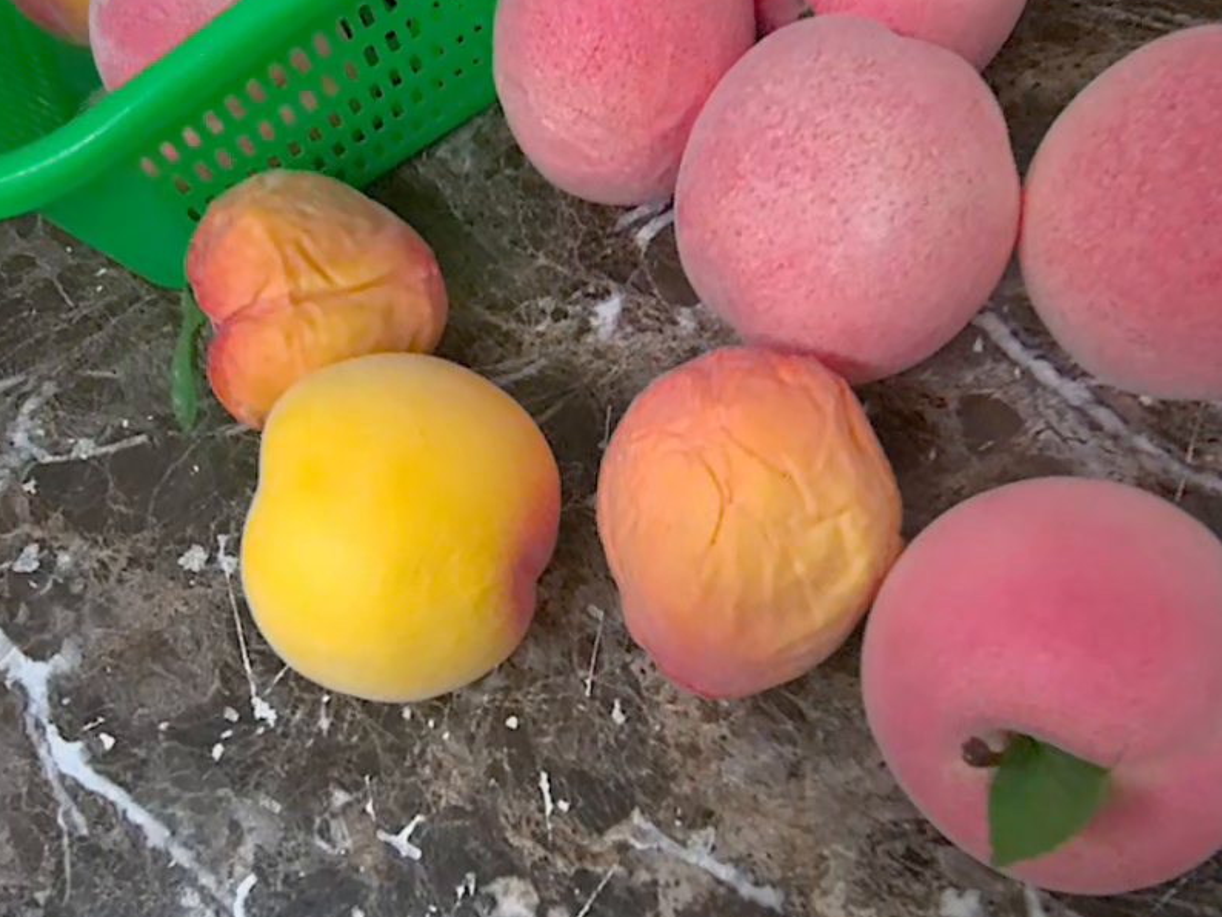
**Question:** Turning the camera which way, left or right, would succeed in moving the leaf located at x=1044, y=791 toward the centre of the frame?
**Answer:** Right.

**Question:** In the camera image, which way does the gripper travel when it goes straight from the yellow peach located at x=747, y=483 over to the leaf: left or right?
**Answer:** Right.

